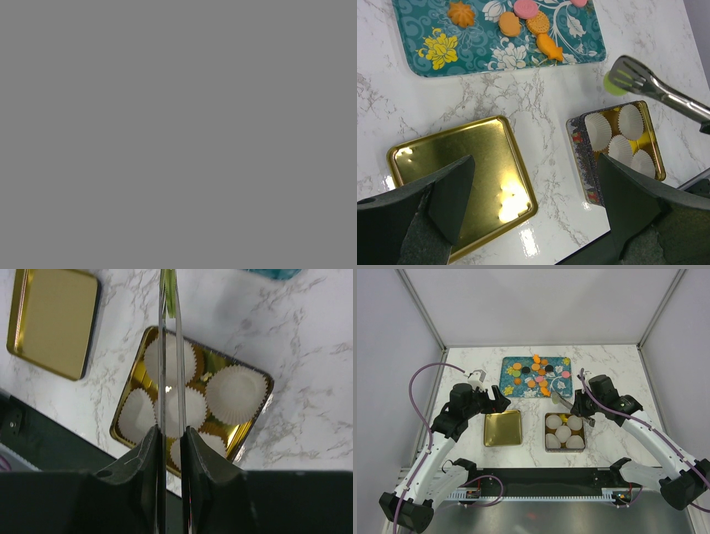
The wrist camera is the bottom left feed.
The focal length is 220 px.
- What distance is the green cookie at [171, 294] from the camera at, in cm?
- Somewhere near 15.1 centimetres.
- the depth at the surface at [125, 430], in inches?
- The surface at [125, 430] sits about 12.7 inches away.
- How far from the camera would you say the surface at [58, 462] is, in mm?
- 426 millimetres from the camera.
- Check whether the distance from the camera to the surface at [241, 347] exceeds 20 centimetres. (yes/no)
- Yes
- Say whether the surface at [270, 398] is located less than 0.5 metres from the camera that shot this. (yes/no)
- Yes
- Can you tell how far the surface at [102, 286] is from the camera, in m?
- Maybe 0.339 metres.
